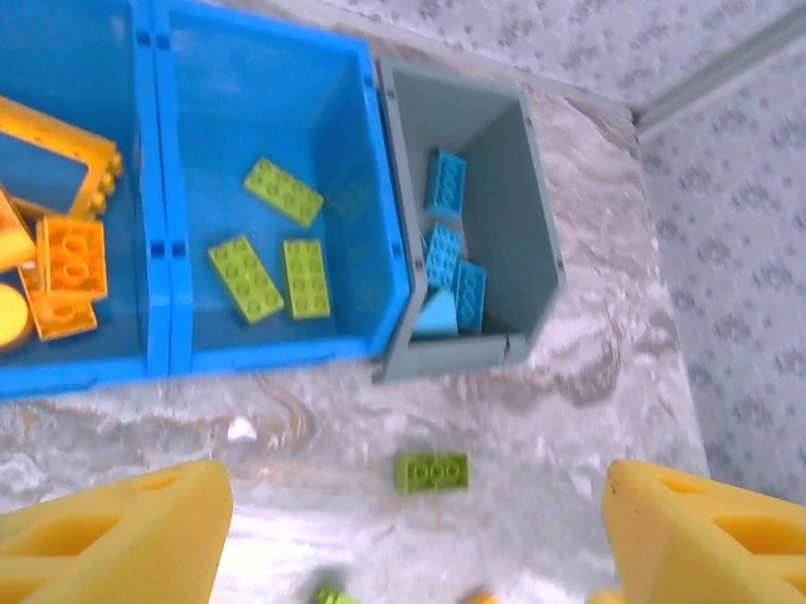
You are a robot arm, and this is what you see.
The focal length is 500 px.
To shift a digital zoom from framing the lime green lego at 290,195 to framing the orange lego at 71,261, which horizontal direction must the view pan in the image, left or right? left
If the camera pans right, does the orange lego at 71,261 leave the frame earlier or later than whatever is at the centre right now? earlier
